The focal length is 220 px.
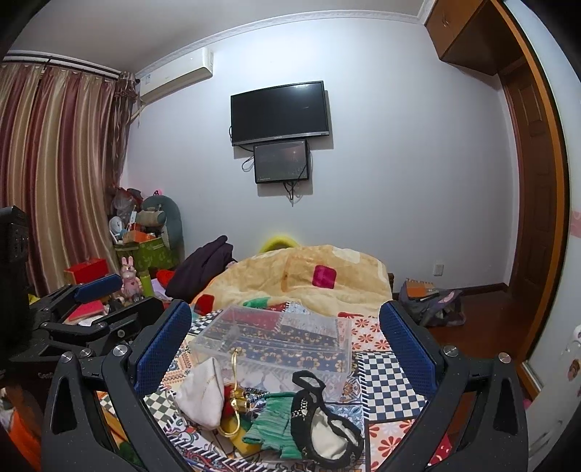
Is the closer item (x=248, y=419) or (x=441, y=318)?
(x=248, y=419)

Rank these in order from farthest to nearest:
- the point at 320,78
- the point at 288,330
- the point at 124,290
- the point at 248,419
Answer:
the point at 320,78, the point at 124,290, the point at 288,330, the point at 248,419

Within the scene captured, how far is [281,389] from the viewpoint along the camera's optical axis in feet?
0.98

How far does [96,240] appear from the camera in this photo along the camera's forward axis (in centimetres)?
142.7

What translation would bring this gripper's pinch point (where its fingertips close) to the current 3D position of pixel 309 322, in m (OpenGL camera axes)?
(0.051, -0.126, -0.299)

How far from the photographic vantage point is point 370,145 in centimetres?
141.1

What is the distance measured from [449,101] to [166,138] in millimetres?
2490

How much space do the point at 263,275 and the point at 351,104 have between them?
4.466 feet

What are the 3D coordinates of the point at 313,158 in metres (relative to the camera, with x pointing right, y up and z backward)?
(0.216, 0.593, -1.524)

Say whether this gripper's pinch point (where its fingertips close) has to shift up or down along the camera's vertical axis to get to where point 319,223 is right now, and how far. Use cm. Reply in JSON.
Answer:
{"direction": "up", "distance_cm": 16.4}

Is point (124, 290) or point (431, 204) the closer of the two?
point (124, 290)

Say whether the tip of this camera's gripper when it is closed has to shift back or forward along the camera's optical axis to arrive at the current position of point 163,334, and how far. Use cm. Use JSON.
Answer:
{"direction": "back", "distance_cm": 5.0}

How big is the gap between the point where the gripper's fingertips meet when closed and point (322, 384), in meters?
0.20

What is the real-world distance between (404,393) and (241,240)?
1636 millimetres

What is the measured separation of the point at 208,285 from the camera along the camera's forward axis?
2.953 feet

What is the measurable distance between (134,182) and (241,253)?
1.42 metres

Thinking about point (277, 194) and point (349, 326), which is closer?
point (349, 326)

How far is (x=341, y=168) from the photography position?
1.50 meters

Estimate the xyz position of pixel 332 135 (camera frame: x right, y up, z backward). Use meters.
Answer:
(0.348, 0.750, -1.457)

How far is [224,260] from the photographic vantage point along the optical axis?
3.512 ft

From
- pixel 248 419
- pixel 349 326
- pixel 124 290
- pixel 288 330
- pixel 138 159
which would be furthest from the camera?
pixel 138 159

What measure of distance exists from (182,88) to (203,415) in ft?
7.66

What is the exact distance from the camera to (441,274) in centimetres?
148.7

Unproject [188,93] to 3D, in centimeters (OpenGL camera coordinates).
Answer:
(-87.8, 135.7, -160.3)

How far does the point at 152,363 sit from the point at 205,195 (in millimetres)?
1858

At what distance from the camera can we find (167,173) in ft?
5.94

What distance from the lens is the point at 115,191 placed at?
171.9 cm
